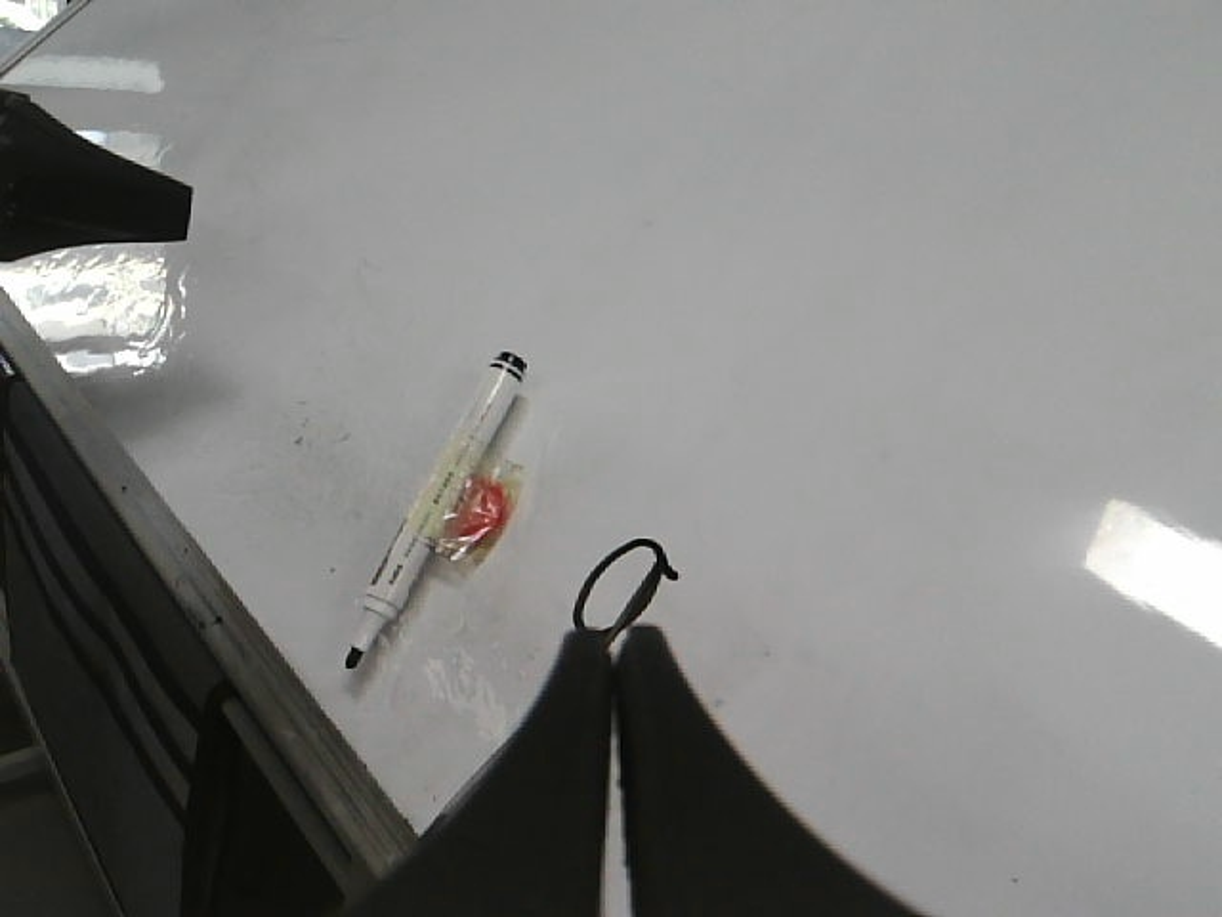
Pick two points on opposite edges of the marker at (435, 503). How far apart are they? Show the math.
Physical size ≈ 14.6 cm
Edge pixels: (349, 667), (514, 354)
Size in the image = sqrt((514 - 349)^2 + (667 - 354)^2) = 354 px
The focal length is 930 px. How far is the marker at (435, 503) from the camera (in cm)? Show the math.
Depth = focal length * physical size / size in the image = 930 * 14.6 / 354 = 38.4 cm
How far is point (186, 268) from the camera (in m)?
0.550
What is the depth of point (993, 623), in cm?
29.0
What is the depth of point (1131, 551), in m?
0.287
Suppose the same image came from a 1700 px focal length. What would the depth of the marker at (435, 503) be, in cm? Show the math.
Depth = focal length * physical size / size in the image = 1700 * 14.6 / 354 = 70.1 cm
